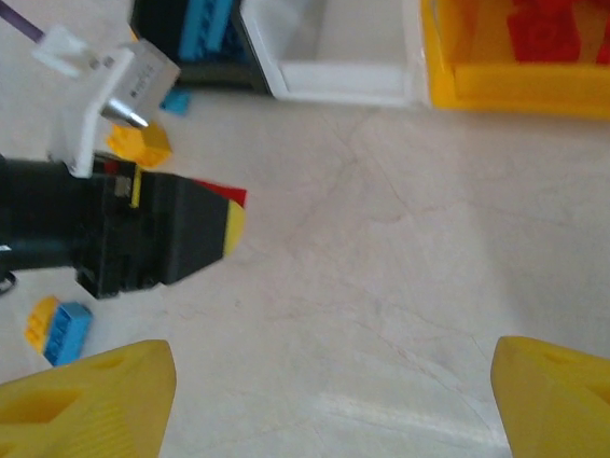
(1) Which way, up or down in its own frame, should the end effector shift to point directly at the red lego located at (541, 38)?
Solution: up
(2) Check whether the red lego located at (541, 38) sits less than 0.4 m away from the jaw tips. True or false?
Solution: true
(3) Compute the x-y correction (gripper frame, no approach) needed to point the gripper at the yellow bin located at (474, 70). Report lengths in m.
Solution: 0.080 to the right and 0.034 up
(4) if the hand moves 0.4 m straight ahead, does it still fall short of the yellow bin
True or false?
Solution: false
